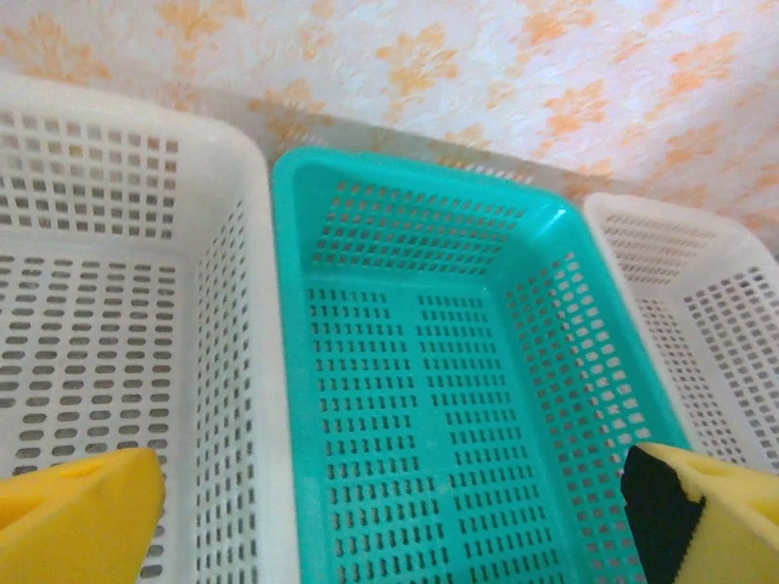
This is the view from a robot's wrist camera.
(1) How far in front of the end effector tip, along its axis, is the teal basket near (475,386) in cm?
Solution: 25.5 centimetres
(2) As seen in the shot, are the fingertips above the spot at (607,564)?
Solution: yes
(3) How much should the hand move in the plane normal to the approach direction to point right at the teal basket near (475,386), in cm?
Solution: 7.1 centimetres to the right; 17.0 centimetres down
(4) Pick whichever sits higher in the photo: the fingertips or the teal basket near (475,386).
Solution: the teal basket near (475,386)
